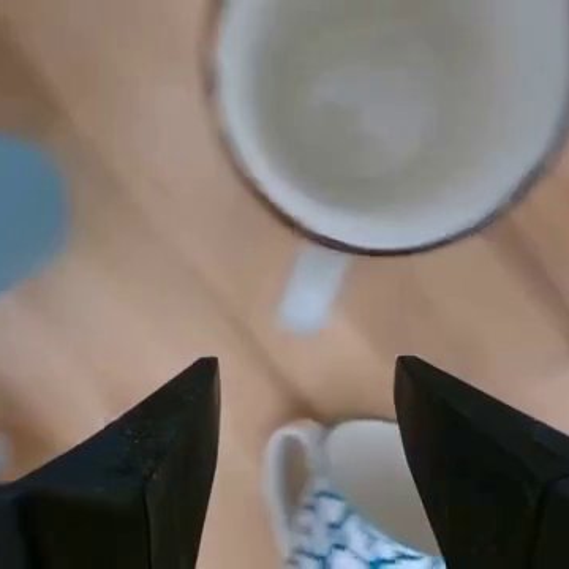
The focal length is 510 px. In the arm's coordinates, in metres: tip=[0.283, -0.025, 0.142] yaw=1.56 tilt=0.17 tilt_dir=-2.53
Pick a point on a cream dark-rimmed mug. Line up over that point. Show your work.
Cream dark-rimmed mug: pixel (395, 111)
Where the gripper would land: (318, 258)
Offset right in the image: about 0.033 m
Offset up in the image: about 0.070 m
Image right, in the arm's axes = (cos(yaw), sin(yaw)) = (cos(1.56), sin(1.56)) = (0.011, 1.000)
Image up, in the arm's axes = (-sin(yaw), cos(yaw)) = (-1.000, 0.011)
Move = offset right * image right + offset up * image up = 0.033 * (0.011, 1.000) + 0.070 * (-1.000, 0.011) = (-0.070, 0.034) m
Target = tip + move = (0.283, -0.025) + (-0.070, 0.034) = (0.213, 0.009) m
Length of the move = sqrt((-0.070)^2 + 0.034^2) = 0.078 m
Lined up before moving (within 0.02 m)? 0.078 >= 0.02, so no
